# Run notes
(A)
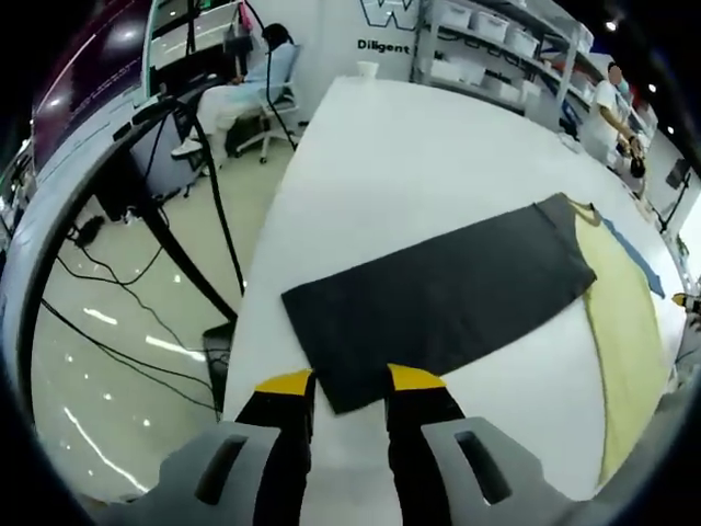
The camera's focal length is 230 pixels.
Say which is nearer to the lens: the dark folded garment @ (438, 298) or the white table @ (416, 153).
The dark folded garment.
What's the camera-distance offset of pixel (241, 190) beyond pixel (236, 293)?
45.2 centimeters.
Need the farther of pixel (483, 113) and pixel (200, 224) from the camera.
Pixel (200, 224).
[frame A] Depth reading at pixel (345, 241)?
19.2 centimeters.
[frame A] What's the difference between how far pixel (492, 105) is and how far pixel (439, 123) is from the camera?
30.6 centimeters.
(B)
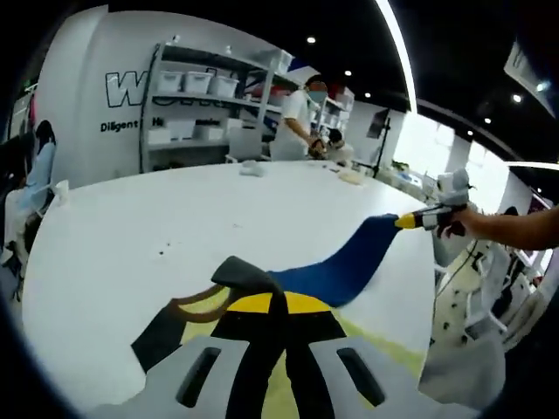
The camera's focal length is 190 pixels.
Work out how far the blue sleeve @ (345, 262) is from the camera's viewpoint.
41.5 centimeters.
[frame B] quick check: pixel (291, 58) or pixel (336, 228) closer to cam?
Pixel (336, 228).
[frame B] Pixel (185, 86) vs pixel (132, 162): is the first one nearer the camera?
Yes.
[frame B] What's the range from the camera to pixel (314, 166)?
155.3 centimeters.
